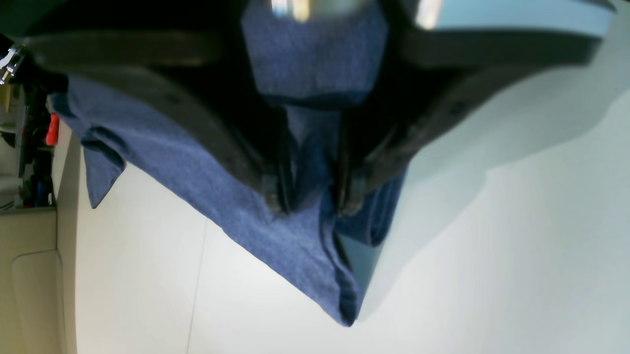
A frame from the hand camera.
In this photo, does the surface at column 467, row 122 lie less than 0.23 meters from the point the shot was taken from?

yes

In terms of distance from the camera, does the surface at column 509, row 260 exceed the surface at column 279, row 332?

no

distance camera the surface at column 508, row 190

0.124 meters

